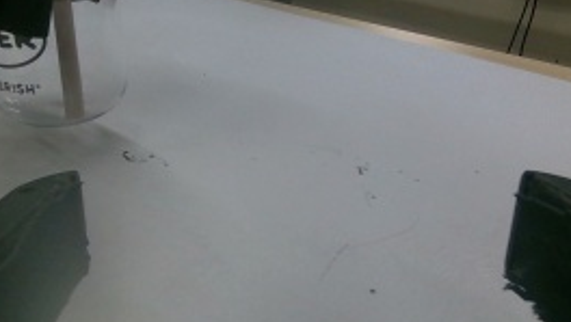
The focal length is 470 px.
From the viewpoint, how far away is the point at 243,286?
185 millimetres

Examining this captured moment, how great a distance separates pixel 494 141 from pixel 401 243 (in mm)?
121

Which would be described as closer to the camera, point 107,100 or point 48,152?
point 107,100

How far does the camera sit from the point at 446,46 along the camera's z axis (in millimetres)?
518

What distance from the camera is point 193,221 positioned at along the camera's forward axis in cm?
21.8

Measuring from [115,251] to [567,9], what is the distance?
1.472m

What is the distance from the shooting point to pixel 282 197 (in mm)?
236

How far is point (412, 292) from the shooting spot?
187mm

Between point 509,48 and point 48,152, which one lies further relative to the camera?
point 509,48

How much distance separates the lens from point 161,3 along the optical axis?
1.854 ft

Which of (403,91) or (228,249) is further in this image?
(403,91)

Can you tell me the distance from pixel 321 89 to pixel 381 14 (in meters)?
1.373

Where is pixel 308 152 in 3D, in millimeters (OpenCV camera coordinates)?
(13, -5, 275)

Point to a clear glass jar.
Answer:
(44, 52)

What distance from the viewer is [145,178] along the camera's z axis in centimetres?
24.6

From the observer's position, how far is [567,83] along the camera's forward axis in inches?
14.81

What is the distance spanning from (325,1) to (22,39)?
1611 millimetres

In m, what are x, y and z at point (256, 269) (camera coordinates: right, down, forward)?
(-0.012, 0.045, 0.194)
